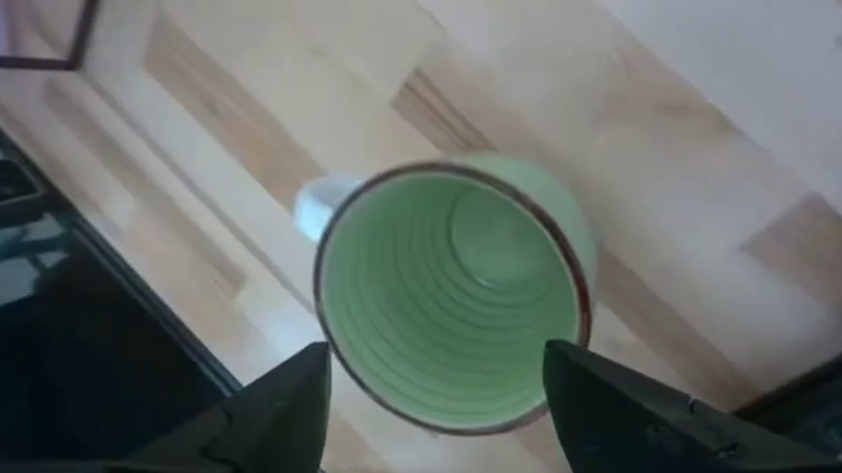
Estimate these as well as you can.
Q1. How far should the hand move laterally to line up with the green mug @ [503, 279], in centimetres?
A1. 3.7 centimetres to the right.

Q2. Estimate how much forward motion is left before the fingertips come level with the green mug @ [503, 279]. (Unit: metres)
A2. Around 0.097 metres.

